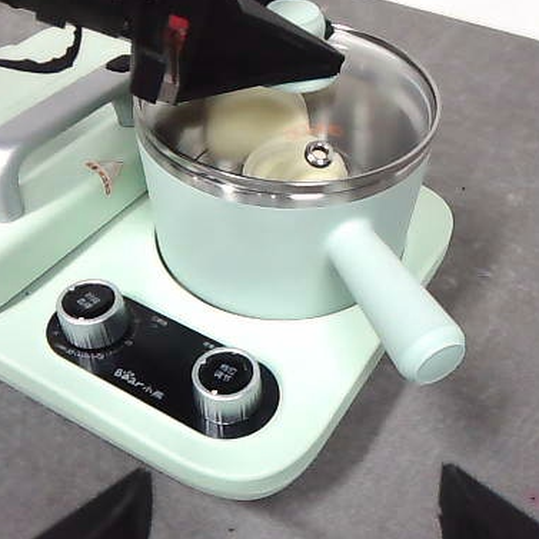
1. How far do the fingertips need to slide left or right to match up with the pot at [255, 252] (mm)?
20 mm to the left
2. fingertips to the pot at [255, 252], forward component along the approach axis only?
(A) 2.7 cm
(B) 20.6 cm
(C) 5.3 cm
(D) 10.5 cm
(B) 20.6 cm
